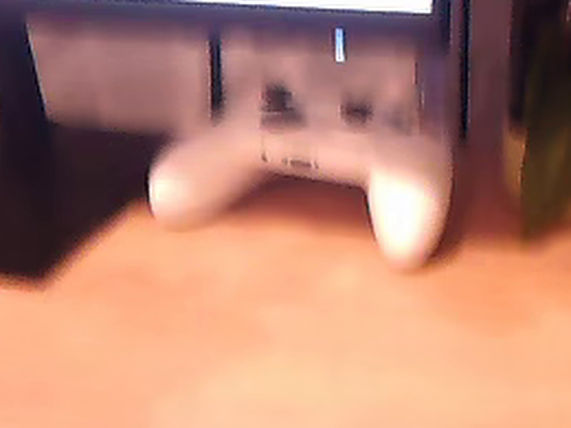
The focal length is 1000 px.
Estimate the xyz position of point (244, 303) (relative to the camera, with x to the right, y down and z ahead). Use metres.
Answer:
(-0.018, 0.041, 0.457)

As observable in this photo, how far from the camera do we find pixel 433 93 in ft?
1.99

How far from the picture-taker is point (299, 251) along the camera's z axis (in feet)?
1.64

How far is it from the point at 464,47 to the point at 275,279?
8.10 inches

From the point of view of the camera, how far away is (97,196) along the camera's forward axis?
1.833 ft

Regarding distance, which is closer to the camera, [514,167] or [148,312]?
[148,312]

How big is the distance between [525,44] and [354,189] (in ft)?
0.40

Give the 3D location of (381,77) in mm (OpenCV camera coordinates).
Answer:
(51, -72, 537)

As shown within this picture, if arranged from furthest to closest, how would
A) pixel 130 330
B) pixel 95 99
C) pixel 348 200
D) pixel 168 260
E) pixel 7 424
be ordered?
pixel 95 99
pixel 348 200
pixel 168 260
pixel 130 330
pixel 7 424

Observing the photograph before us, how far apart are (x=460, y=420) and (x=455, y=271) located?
0.12 metres

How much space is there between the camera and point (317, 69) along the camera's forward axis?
21.98 inches

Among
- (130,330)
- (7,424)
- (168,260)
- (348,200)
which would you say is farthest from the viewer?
(348,200)

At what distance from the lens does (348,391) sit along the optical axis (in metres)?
0.39

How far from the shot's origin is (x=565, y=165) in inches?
18.88

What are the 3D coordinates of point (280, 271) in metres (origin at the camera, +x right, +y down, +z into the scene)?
(-0.003, 0.028, 0.483)

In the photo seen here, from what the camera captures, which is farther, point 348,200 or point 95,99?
point 95,99

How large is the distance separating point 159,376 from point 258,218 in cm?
14.8

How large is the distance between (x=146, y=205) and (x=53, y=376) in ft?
0.53

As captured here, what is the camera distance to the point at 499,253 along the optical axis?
0.48m

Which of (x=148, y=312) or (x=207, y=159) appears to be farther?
(x=207, y=159)

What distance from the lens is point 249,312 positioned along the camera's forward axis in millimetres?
450

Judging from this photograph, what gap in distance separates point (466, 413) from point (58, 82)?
38.0cm

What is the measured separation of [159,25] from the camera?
0.45 metres
